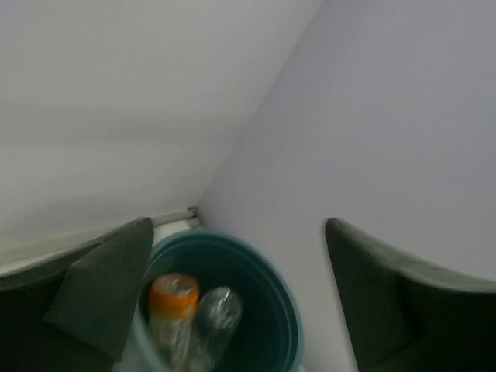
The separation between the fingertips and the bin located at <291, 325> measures 31.5 centimeters.
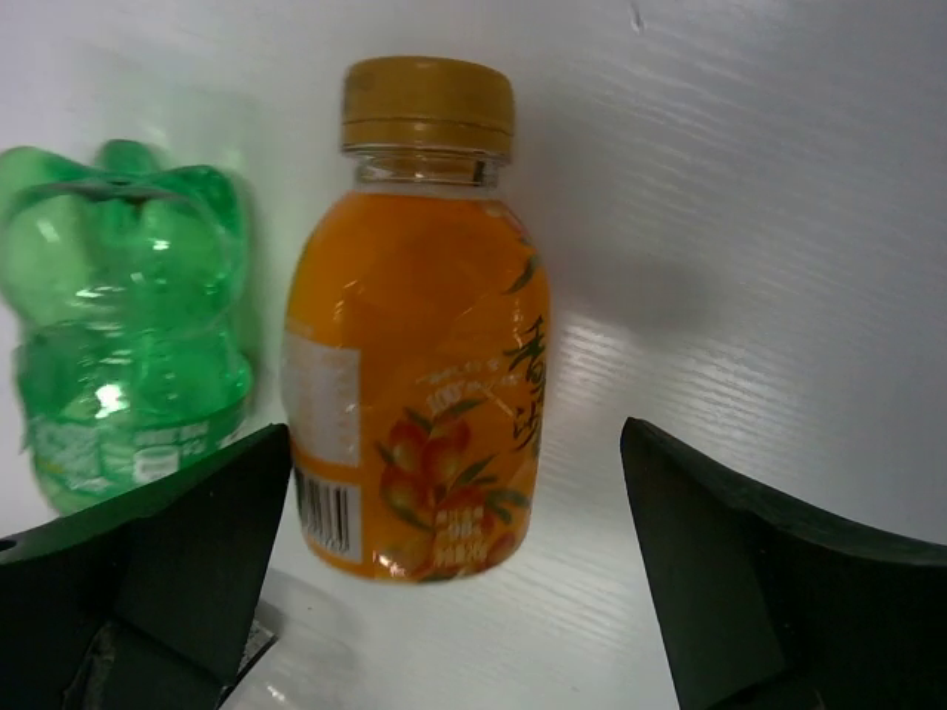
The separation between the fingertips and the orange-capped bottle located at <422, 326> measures 3.8 centimeters.
